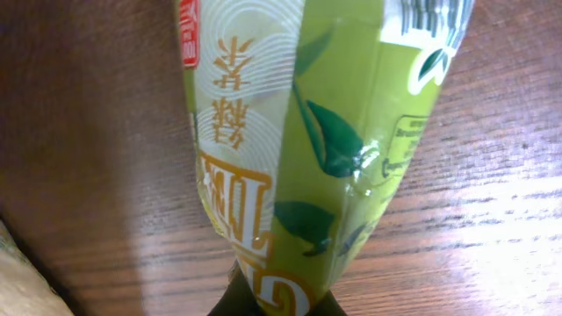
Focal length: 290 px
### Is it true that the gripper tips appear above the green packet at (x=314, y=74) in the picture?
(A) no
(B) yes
(A) no

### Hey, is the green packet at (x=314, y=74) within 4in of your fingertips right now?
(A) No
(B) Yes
(B) Yes

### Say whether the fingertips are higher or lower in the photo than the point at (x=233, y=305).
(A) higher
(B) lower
(A) higher

